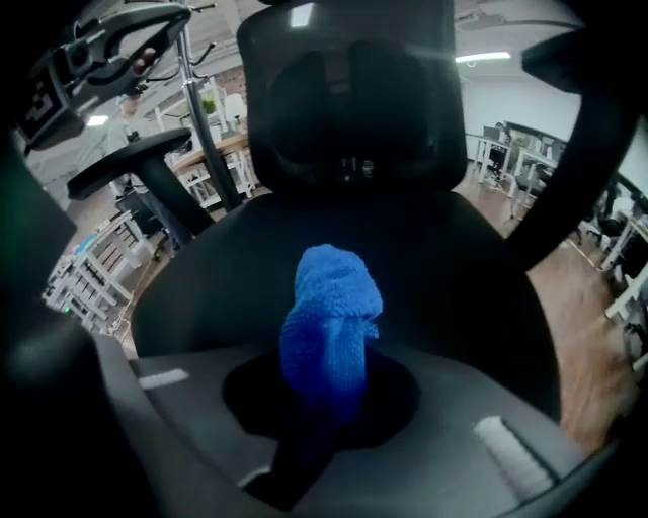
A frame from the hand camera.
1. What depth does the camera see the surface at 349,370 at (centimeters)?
6.3 cm
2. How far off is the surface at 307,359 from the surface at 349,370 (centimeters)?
2.1 cm
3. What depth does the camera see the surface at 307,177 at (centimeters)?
32.2 cm
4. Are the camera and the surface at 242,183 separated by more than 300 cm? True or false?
False
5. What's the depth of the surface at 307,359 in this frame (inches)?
2.6 in
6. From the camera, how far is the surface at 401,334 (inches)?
4.5 in
